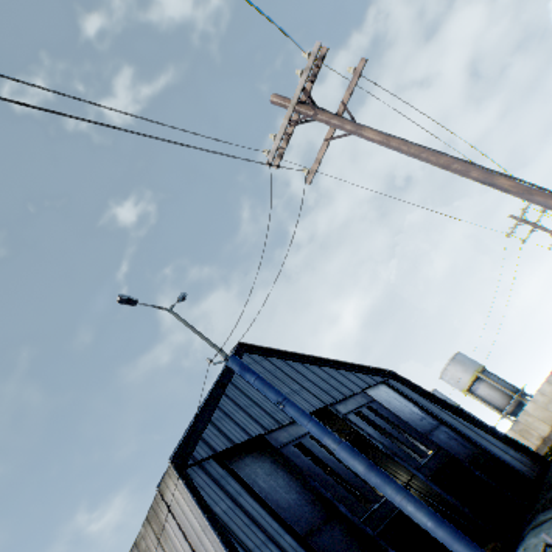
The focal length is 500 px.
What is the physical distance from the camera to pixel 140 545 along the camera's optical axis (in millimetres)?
18925

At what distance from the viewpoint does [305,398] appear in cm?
2841

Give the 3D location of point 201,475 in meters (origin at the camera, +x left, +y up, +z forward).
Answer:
(2.93, -7.74, 18.73)

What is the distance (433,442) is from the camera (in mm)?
30031

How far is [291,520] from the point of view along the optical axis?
19489 mm

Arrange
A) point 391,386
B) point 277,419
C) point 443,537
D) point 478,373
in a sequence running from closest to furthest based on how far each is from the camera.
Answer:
point 443,537
point 277,419
point 391,386
point 478,373

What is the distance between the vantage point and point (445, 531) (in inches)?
299

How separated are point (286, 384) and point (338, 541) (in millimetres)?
10442

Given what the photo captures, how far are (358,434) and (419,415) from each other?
22.3ft

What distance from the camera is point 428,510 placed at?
25.6 feet

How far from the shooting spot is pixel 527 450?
115 ft

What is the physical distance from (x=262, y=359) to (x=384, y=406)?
815 cm

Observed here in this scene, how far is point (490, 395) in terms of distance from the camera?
60.8 metres

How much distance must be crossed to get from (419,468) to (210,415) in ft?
37.9

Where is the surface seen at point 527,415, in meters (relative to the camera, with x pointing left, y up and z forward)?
(-24.79, -14.19, 53.17)

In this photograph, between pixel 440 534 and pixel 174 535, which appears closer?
pixel 440 534

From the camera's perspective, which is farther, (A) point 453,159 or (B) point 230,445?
(B) point 230,445

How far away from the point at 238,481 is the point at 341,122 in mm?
14826

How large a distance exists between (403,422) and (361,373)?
17.6ft

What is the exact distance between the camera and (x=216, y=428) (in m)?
22.0

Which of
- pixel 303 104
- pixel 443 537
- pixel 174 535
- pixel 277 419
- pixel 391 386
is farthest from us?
pixel 391 386

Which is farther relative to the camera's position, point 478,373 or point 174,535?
point 478,373

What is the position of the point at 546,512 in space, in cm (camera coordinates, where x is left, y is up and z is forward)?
(-1230, -1099, 2443)
